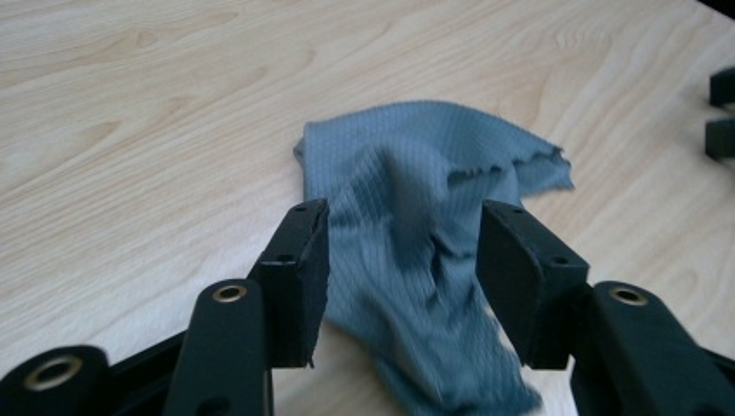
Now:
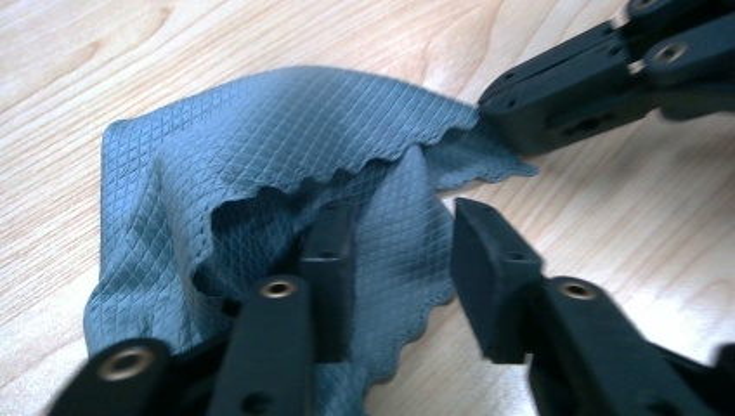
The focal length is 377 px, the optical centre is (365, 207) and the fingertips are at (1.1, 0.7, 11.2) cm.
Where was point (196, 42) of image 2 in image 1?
[337, 77]
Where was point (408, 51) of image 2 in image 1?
[486, 105]
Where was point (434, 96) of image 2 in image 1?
[524, 132]
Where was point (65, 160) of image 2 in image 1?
[254, 145]
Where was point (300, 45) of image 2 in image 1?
[412, 91]
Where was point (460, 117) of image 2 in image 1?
[541, 147]
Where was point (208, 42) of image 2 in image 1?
[346, 79]
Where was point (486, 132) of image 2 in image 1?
[553, 159]
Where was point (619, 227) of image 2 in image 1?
[632, 231]
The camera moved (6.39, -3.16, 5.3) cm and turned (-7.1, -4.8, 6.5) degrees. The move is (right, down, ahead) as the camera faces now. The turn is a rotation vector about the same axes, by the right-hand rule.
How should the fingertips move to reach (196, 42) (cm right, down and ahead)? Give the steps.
In image 1: (337, 77)
Lens distortion: small
Without the rotation = (337, 77) rotated by (7.1, 4.8, -6.5) degrees = (350, 25)
Disparity in x = 350 - 196 = 154 px
Pixels from centre = 350 - 365 = -15 px
Depth = (focal length · move right - pixels from centre · move ahead) / disparity = (377 · 6.39 - (-15) · 5.3) / 154 = (2409.03 - (-79.5)) / 154 = 2488.53 / 154 = 16.2 cm
Right of the camera = (x - centre x) · depth / focal length = (196 - 365) · 16.2 / 377 = -7.3 cm
Down from the camera = (y - centre y) · depth / focal length = (42 - 207) · 16.2 / 377 = -7.1 cm
Offset = (right, down, depth) - fingertips = (-7.3, -7.1, 16.2) - (1.1, 0.7, 11.2) = (-8.4, -7.8, 5.0) cm
Between the fingers? no
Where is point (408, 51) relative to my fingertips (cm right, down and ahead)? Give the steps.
In image 1: (486, 105)
Lens distortion: small
Without the rotation = (486, 105) rotated by (7.1, 4.8, -6.5) degrees = (512, 33)
Disparity in x = 512 - 408 = 104 px
Pixels from centre = 512 - 365 = 147 px
Depth = (focal length · move right - pixels from centre · move ahead) / disparity = (377 · 6.39 - 147 · 5.3) / 104 = (2409.03 - 779.1) / 104 = 1629.93 / 104 = 15.7 cm
Right of the camera = (x - centre x) · depth / focal length = (408 - 365) · 15.7 / 377 = 1.8 cm
Down from the camera = (y - centre y) · depth / focal length = (51 - 207) · 15.7 / 377 = -6.5 cm
Offset = (right, down, depth) - fingertips = (1.8, -6.5, 15.7) - (1.1, 0.7, 11.2) = (0.7, -7.2, 4.5) cm
Between the fingers? no
